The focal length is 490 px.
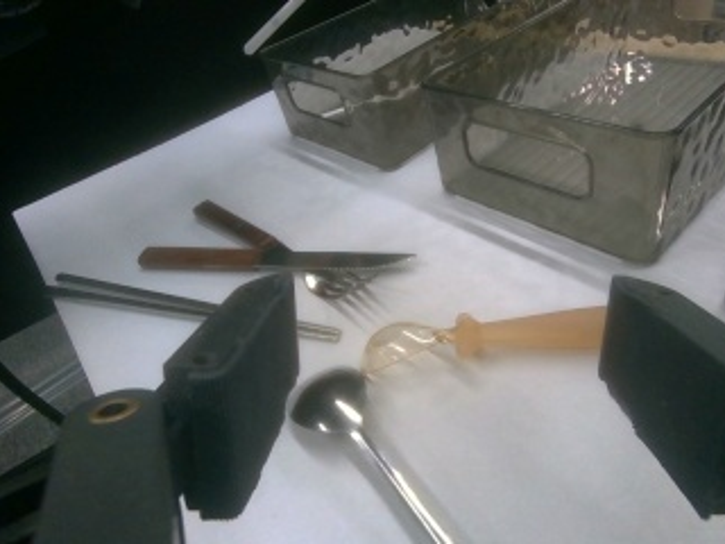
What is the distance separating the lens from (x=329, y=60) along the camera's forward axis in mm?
476

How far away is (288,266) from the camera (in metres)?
0.314

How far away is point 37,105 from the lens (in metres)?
1.155

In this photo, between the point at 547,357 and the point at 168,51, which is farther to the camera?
the point at 168,51

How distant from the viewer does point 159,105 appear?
1.263 m

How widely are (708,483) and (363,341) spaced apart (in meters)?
0.198

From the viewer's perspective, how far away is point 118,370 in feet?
0.958

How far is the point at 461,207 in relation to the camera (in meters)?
0.322

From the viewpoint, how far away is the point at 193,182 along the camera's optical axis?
17.73 inches

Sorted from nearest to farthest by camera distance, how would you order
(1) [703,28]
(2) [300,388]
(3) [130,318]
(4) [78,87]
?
(2) [300,388] < (3) [130,318] < (1) [703,28] < (4) [78,87]

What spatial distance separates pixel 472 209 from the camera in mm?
317

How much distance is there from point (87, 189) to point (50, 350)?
111.6 cm

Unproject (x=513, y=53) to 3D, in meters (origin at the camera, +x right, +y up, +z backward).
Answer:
(0.106, 0.154, -0.337)

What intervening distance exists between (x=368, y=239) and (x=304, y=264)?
1.78 inches

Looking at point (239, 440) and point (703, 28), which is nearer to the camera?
point (239, 440)

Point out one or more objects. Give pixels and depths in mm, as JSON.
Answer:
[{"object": "metal spoon", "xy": [338, 409], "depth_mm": 218}]

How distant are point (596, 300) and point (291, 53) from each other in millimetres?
349

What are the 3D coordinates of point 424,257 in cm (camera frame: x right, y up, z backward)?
(3.8, 0.9, -29.5)
